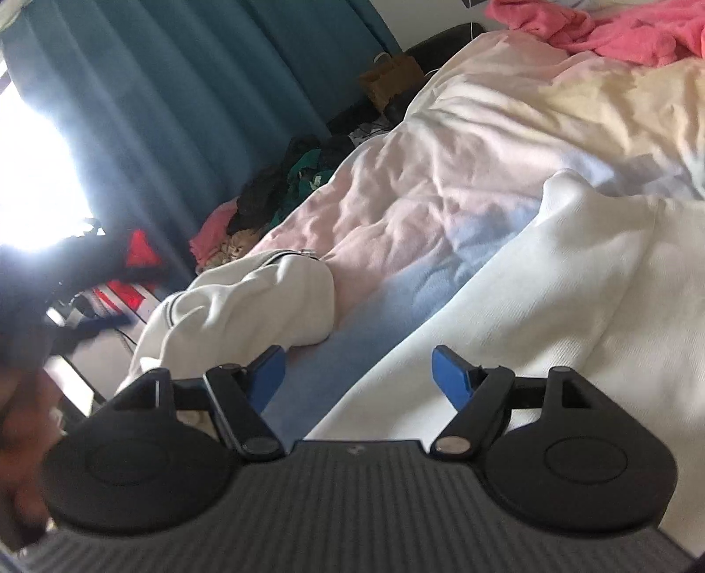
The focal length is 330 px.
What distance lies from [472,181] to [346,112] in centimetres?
144.4

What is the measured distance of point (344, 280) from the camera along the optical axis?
1.091ft

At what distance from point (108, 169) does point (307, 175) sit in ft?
3.299

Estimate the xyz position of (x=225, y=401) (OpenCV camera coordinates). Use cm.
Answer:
(-3.4, 3.2, 7.5)

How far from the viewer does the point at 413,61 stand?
126.1 centimetres

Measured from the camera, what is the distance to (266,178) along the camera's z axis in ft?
4.143

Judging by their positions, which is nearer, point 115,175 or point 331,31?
point 115,175

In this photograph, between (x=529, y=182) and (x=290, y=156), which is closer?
(x=529, y=182)

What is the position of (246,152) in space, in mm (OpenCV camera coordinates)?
(-548, -611, 1437)

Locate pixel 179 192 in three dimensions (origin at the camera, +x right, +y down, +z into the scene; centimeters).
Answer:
(-85.3, -41.1, 134.9)

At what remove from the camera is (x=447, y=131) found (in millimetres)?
430

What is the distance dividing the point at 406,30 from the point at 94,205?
1.881m

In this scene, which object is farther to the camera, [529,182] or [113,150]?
[113,150]

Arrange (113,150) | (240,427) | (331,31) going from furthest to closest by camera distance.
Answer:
(331,31) → (113,150) → (240,427)

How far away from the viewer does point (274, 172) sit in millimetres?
1260

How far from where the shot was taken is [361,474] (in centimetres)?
5.1

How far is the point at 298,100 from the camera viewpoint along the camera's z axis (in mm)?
1445

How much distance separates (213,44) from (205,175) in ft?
2.249

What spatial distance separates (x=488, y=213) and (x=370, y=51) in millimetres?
1739

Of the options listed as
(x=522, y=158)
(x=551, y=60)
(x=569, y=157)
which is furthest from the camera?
(x=551, y=60)

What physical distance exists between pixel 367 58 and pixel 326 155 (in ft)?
2.732

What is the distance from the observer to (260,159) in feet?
4.828

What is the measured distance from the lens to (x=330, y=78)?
148.9 centimetres
